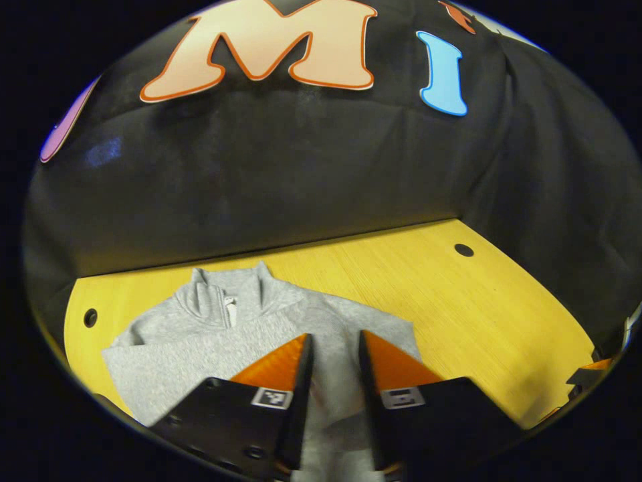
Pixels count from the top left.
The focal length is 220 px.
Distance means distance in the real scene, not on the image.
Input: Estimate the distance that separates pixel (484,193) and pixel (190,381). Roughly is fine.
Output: 75 cm.
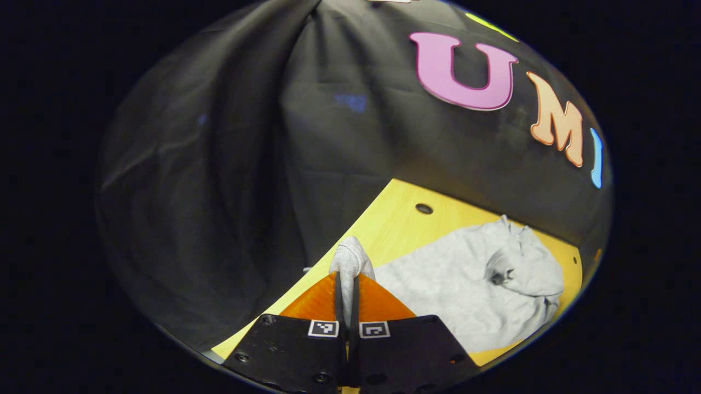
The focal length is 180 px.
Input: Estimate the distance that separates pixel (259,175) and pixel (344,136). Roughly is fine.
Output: 30 cm.
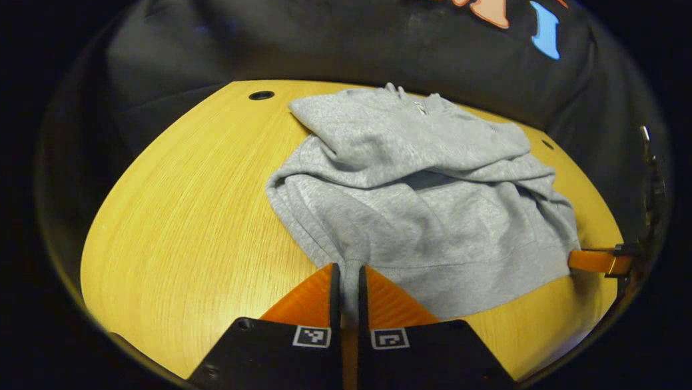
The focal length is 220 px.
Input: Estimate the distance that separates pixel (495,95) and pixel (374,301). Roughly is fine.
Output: 64 cm.
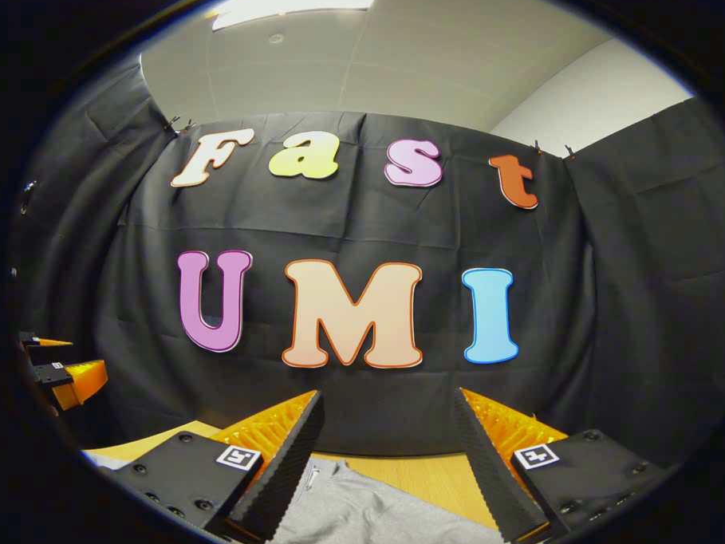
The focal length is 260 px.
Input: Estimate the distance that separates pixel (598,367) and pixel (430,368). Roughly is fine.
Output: 68 cm.
